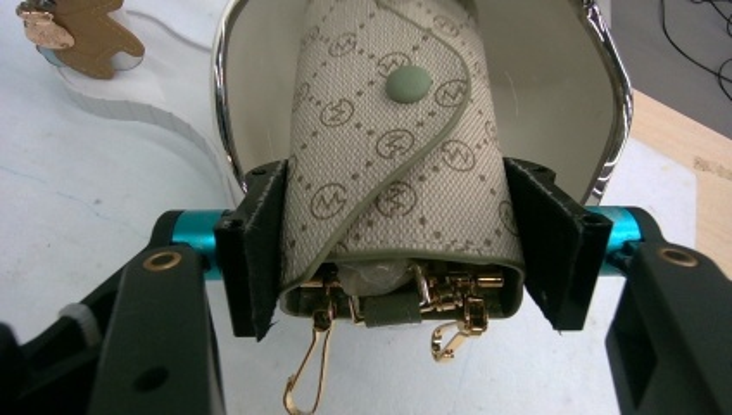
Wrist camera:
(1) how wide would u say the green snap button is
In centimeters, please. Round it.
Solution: 1 centimeter
